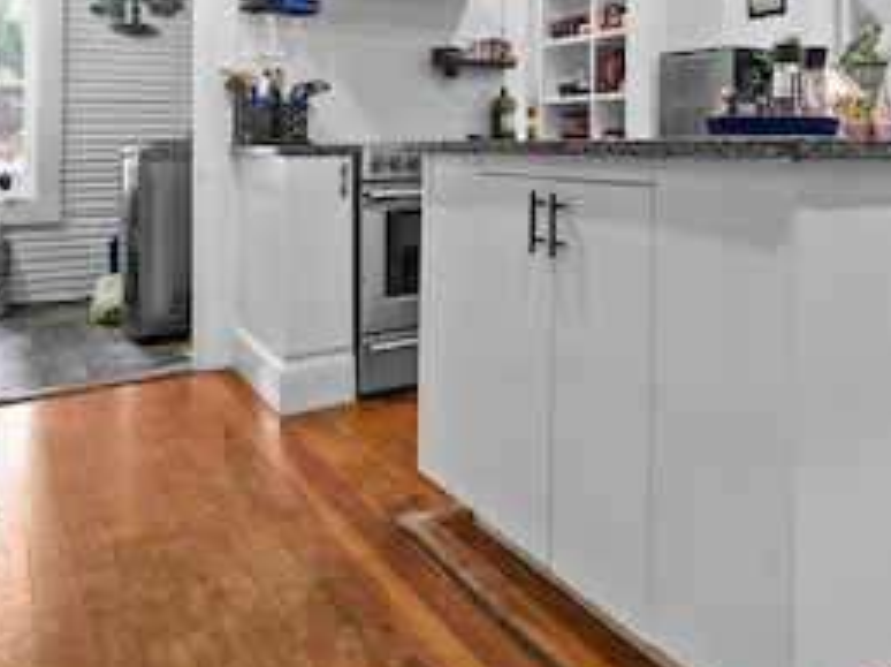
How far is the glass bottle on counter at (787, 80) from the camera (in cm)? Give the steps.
Opposite edges: (786, 38), (786, 115)
True size ≈ 14.3 cm
Size in the image = 115 - 38 = 77 px
Focal length ≈ 940 px
Distance = focal length · true size / size in the image = 940 · 14.3 / 77 = 174.6 cm
